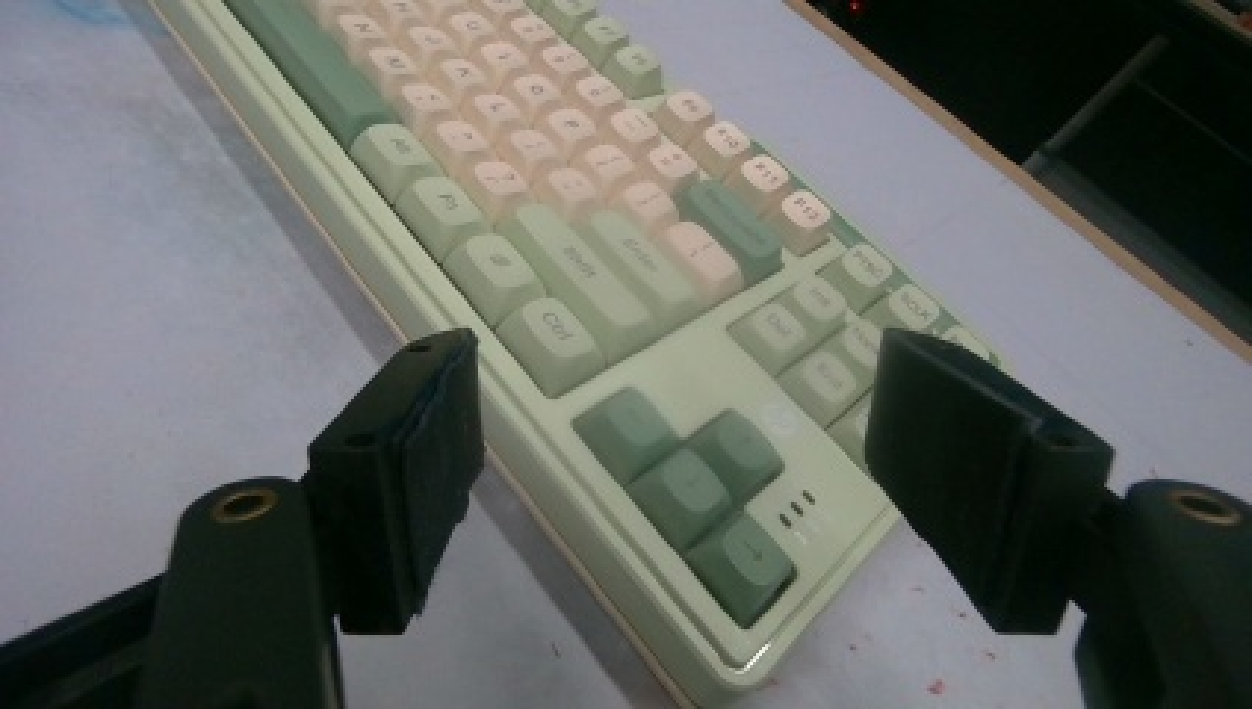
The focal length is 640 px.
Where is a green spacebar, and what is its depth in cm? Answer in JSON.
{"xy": [341, 96], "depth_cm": 17.9}
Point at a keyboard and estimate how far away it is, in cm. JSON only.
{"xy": [544, 202], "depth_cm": 18.5}
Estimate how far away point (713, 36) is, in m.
0.373
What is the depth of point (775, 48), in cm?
39.5
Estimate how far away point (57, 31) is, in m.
0.195
